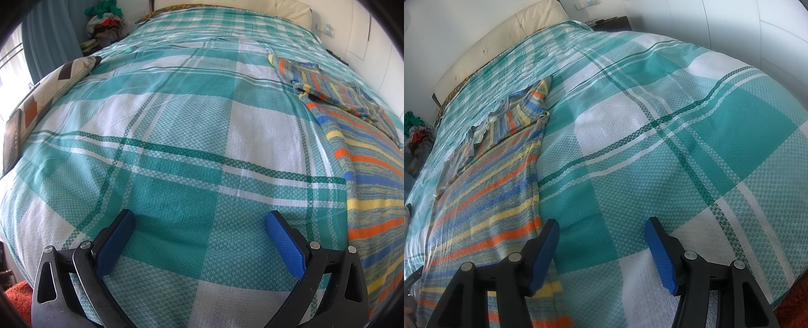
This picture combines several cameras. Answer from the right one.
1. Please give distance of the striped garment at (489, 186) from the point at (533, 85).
Roughly 286 mm in a straight line.
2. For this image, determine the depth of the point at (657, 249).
82 mm.
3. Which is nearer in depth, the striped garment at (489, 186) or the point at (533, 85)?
The closer one is the striped garment at (489, 186).
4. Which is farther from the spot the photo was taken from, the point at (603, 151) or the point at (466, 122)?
Looks like the point at (466, 122).
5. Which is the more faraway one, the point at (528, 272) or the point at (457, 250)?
The point at (457, 250) is further.
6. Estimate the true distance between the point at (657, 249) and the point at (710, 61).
Approximately 222 mm.
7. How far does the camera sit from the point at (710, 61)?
Somewhere near 166 mm.
